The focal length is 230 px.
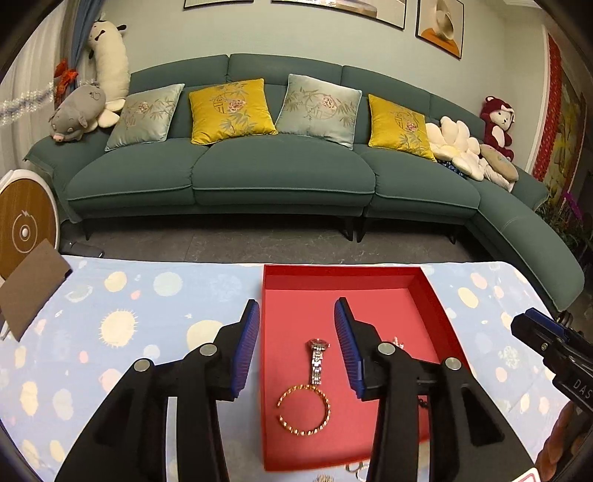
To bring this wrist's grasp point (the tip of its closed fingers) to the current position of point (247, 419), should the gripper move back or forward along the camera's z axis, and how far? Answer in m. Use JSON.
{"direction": "forward", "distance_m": 0.052}

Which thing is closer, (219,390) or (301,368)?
(219,390)

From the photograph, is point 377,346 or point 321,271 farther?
point 321,271

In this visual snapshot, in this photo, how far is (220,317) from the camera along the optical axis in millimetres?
279

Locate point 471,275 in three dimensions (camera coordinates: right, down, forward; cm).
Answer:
(37.5, 5.6, 39.3)

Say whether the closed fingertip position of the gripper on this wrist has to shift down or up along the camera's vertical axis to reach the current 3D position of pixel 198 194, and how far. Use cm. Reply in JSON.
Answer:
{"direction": "up", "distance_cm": 23.6}

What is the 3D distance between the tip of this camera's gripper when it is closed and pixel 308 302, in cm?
18.5

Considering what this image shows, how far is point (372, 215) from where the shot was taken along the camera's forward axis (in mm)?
971

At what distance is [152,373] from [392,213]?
1006mm

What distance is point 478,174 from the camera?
1.067 m

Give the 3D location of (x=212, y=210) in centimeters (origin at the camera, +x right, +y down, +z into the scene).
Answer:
(-32.8, -15.0, 83.7)

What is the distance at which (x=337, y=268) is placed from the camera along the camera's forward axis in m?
0.306

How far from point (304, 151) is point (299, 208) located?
24.9cm

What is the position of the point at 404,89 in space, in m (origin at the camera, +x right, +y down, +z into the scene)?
(0.715, -1.076, 1.151)

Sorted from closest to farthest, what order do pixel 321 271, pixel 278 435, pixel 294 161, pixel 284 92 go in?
pixel 278 435, pixel 321 271, pixel 294 161, pixel 284 92

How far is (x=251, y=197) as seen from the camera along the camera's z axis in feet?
2.590

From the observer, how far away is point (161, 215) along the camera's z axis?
110.5cm

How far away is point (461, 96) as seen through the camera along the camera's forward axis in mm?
1231

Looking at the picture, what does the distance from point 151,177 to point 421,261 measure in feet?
4.102

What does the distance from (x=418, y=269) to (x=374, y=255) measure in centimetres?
72.9

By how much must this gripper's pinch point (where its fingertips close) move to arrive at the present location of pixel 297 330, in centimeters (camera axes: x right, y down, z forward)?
(0.0, 6.6, 14.6)

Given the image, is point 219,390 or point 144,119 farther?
point 144,119

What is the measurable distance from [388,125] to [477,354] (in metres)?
1.192

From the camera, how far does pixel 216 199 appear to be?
78.2 cm

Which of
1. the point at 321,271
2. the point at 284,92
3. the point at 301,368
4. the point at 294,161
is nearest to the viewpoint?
the point at 301,368

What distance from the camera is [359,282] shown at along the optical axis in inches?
12.86

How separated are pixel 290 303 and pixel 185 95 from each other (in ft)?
4.233
